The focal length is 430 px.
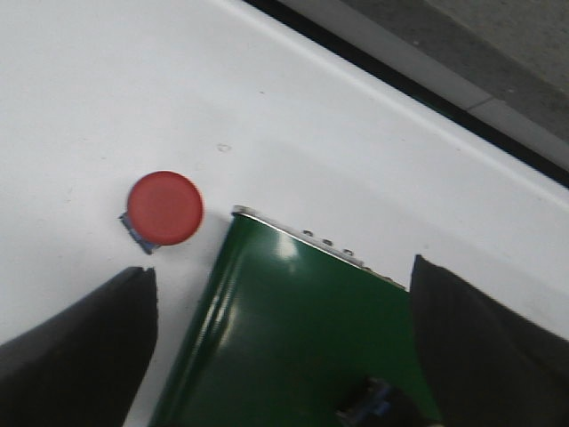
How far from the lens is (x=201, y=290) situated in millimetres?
291

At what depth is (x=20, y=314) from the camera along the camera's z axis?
25.6 centimetres

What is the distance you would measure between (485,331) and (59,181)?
0.873 ft

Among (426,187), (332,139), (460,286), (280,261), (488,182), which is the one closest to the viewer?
(460,286)

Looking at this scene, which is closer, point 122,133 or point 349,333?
point 349,333

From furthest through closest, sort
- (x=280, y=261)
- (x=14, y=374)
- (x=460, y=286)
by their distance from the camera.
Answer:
(x=280, y=261) > (x=460, y=286) > (x=14, y=374)

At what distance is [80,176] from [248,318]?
14.3 cm

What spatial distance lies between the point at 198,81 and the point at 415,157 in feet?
0.620

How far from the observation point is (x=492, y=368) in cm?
7.8

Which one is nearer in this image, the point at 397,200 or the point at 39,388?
the point at 39,388

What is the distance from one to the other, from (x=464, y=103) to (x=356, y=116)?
0.321 ft

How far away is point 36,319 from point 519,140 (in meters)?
0.403

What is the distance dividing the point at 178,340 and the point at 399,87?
0.270 m

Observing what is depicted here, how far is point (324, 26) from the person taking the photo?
1.151 feet

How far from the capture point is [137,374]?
0.328 feet

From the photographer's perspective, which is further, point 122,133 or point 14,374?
point 122,133

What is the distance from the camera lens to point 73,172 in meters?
0.280

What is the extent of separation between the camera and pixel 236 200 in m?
0.311

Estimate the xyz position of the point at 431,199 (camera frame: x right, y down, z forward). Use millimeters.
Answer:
(124, 5, 370)

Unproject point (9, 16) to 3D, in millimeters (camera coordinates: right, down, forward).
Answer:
(-178, -115, 283)

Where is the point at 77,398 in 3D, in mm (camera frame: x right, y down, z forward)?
(-35, 35, 75)

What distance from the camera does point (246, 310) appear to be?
0.234 m

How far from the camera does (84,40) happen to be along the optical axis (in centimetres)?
29.7
